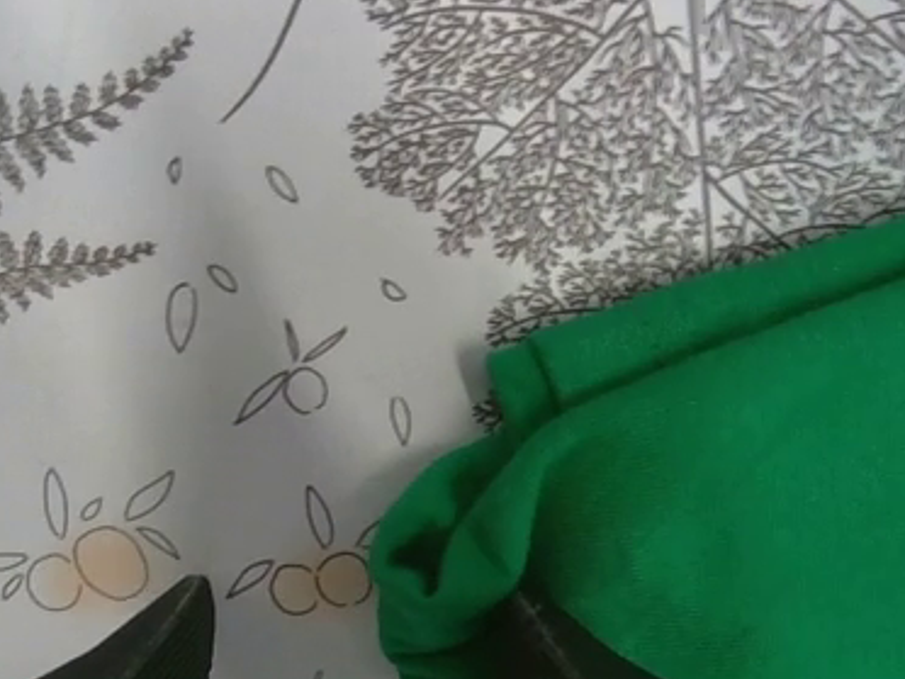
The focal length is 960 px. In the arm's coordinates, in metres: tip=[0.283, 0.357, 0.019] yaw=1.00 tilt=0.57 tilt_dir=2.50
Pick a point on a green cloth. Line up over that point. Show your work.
Green cloth: pixel (823, 480)
Spot straight below the gripper: (351, 585)
Gap right in the image: about 0.064 m
Gap up in the image: about 0.023 m
Image right, in the arm's axes = (cos(yaw), sin(yaw)) = (cos(1.00), sin(1.00)) = (0.540, 0.841)
Image up, in the arm's axes = (-sin(yaw), cos(yaw)) = (-0.841, 0.540)
Move = gap right * image right + gap up * image up = 0.064 * (0.540, 0.841) + 0.023 * (-0.841, 0.540) = (0.015, 0.066) m
Target = tip + move = (0.283, 0.357) + (0.015, 0.066) = (0.298, 0.423) m
Length of the move = sqrt(0.015^2 + 0.066^2) = 0.068 m
Already lined up (within 0.02 m)? 0.068 >= 0.02, so no
